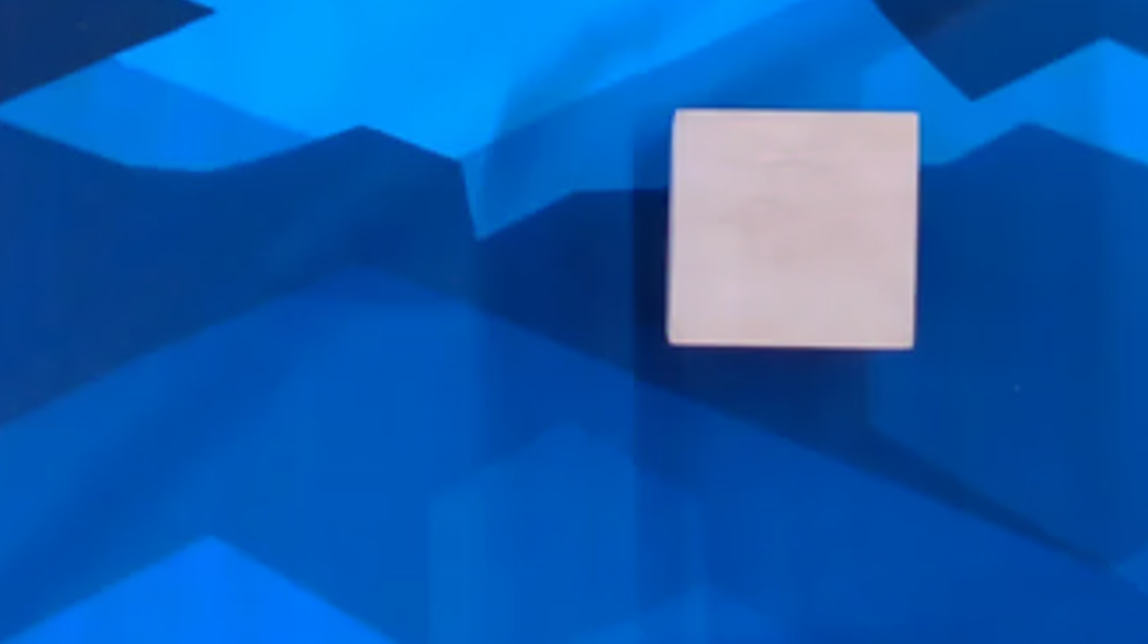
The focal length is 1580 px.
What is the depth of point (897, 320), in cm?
39.2
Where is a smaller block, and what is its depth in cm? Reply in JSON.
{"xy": [789, 180], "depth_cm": 39.1}
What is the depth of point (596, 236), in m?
0.45
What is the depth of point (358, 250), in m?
0.44
